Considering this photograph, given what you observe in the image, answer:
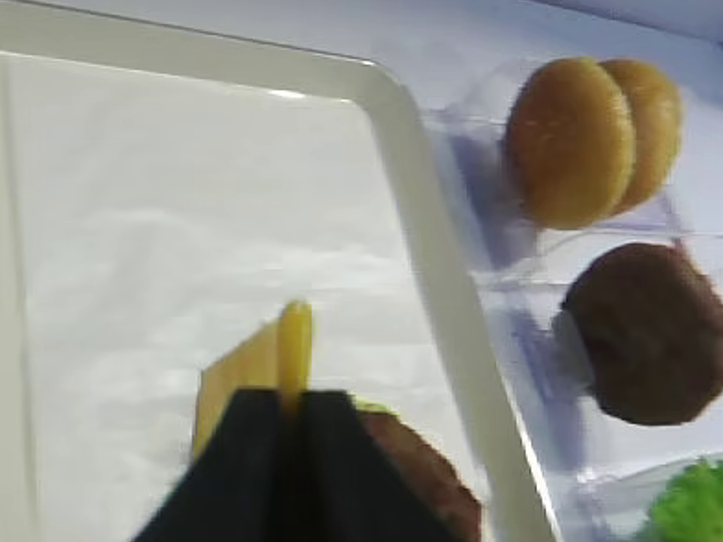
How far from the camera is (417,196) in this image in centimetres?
49.0

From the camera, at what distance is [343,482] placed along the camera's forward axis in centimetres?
9.1

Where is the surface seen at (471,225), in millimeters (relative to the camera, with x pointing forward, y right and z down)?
(521, 62, -26)

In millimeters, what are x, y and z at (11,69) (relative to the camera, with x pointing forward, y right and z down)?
(398, -158, -92)

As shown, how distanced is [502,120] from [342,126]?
13.1cm

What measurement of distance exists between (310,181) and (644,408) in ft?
0.656

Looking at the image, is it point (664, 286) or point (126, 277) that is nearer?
point (126, 277)

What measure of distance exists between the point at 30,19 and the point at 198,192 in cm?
10.8

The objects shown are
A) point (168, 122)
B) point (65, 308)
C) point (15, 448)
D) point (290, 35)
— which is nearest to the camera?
point (15, 448)

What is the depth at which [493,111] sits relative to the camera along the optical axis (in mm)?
579

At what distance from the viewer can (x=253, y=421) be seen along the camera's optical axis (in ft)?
0.345

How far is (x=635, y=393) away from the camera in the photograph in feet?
1.529

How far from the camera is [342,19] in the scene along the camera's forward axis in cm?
54.4

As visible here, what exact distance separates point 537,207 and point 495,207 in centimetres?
3.8

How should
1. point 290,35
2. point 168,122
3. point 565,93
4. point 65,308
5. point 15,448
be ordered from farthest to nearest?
point 290,35, point 565,93, point 168,122, point 65,308, point 15,448

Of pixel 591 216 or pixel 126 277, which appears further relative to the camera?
pixel 591 216

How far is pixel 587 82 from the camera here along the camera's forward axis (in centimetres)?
47.1

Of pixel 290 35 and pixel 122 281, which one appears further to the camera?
pixel 290 35

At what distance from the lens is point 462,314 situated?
463 mm

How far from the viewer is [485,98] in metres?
0.573

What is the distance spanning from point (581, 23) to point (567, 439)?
35.4 centimetres

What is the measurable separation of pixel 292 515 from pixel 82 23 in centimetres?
34.6

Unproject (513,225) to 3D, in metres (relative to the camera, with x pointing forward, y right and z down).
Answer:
(0.536, 0.088, -0.027)
